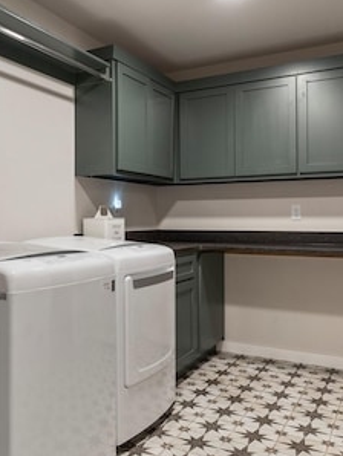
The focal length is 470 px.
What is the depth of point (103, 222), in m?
3.121
